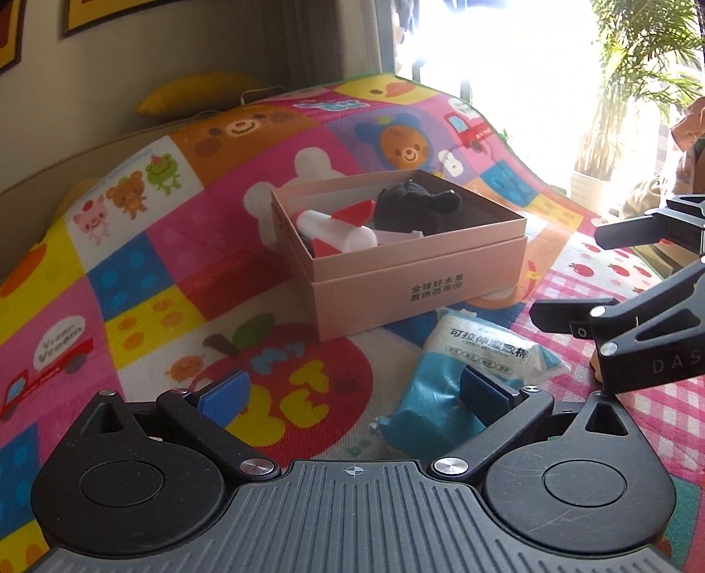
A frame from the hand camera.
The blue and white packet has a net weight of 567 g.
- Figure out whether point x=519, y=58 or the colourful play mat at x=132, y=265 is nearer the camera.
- Of the colourful play mat at x=132, y=265 and point x=519, y=58, the lower depth value goes to the colourful play mat at x=132, y=265.
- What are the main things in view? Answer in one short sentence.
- A pink box holding a few items, a blue and white packet, a colourful patterned mat, a yellow cushion, a potted plant and parts of robot grippers are in view.
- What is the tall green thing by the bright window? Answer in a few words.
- A potted plant
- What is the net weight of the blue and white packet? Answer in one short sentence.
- The blue and white packet has a net weight of 567 g.
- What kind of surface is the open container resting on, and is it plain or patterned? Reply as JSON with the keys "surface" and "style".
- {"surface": "mat", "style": "patterned"}
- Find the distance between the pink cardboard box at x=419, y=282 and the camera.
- Seen from the camera, the pink cardboard box at x=419, y=282 lies at a depth of 9.6 inches.
